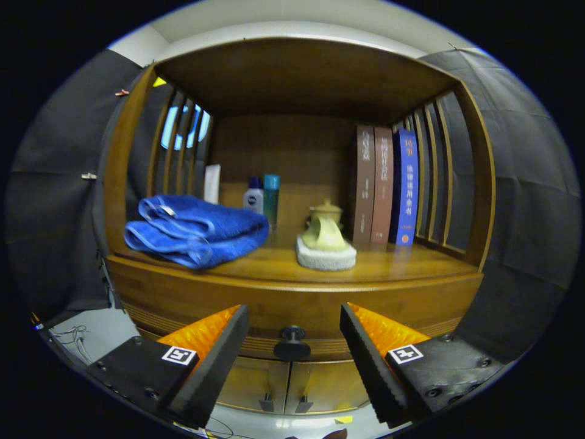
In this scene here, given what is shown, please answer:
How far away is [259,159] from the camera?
525 mm

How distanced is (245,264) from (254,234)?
9.0cm

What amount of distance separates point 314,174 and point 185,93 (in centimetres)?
41.9

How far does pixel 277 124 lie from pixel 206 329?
0.569m

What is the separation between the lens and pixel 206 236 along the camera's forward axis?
8.57 inches

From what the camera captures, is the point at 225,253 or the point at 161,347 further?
the point at 225,253

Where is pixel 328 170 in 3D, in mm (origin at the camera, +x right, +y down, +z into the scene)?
(98, -154, 523)

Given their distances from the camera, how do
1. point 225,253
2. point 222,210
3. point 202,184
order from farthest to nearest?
point 202,184 → point 222,210 → point 225,253

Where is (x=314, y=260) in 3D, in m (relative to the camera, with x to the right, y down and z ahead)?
(0.025, 0.053, 0.223)

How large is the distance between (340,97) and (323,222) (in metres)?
0.368

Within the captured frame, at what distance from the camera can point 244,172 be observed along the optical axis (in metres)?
0.531

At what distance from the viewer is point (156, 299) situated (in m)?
0.186

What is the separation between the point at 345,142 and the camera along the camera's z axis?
0.512m

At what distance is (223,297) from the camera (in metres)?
0.182

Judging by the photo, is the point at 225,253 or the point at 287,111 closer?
the point at 225,253

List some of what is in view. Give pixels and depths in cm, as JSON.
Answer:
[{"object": "yellow teapot", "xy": [326, 210], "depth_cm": 44.2}, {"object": "folded blue towel", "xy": [196, 228], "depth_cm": 22.8}, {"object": "countertop", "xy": [376, 265], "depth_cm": 23.9}]

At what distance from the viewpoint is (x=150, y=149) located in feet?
2.629

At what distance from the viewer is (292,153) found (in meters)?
0.521
